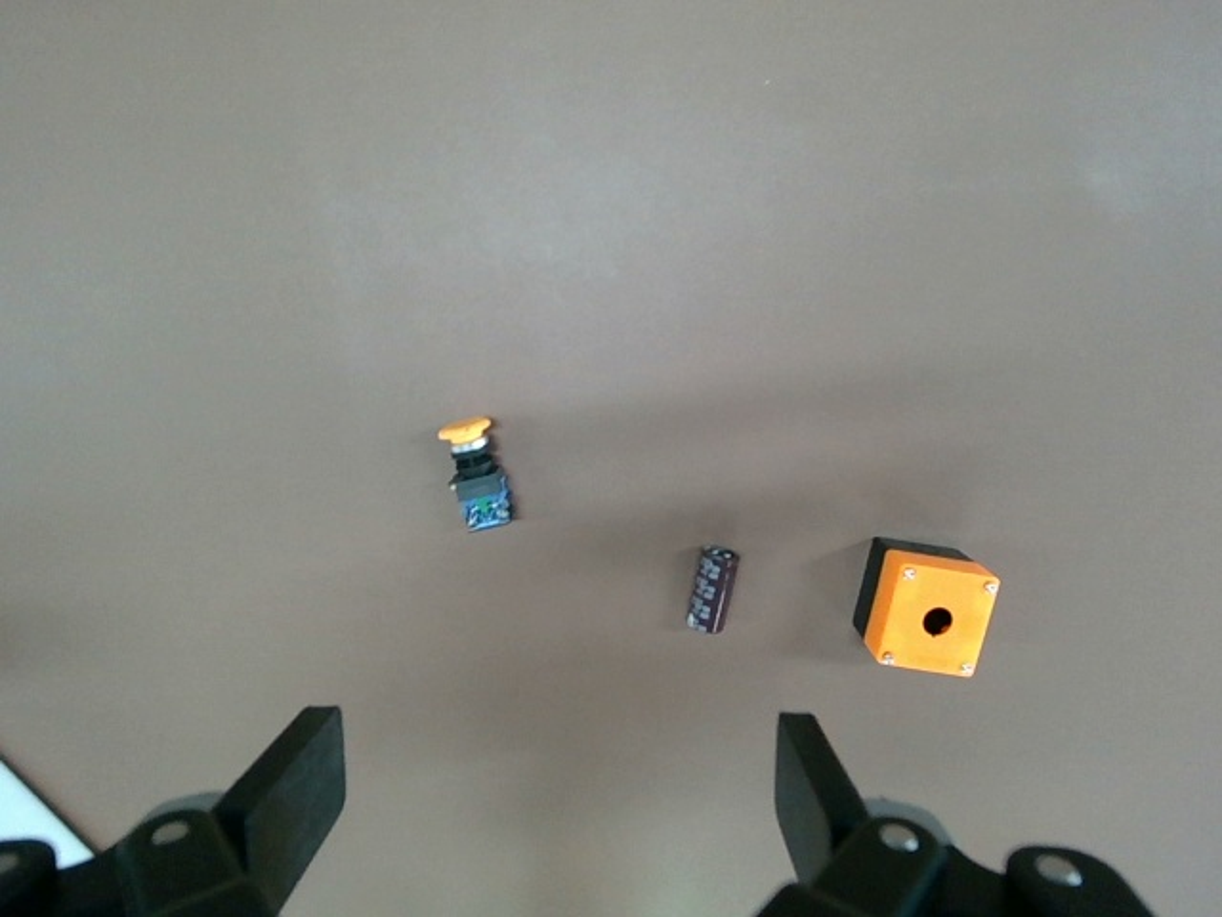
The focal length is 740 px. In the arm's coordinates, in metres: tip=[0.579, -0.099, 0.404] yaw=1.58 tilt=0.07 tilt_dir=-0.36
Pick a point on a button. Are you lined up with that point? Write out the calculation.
Button: pixel (474, 478)
Spot straight below the gripper: (609, 442)
Offset right in the picture ≈ -0.098 m
Offset up in the picture ≈ -0.021 m
Picture right, in the arm's axes = (cos(yaw), sin(yaw)) = (cos(1.58), sin(1.58)) = (-0.009, 1.000)
Picture up, in the arm's axes = (-sin(yaw), cos(yaw)) = (-1.000, -0.009)
Move = offset right · picture right + offset up · picture up = -0.098 · (-0.009, 1.000) + (-0.021) · (-1.000, -0.009) = (0.022, -0.098) m
Target = tip + move = (0.579, -0.099) + (0.022, -0.098) = (0.601, -0.197) m
Length of the move = √(0.022² + (-0.098)²) = 0.100 m
Lined up (within 0.02 m)? 0.100 ≥ 0.02, so no
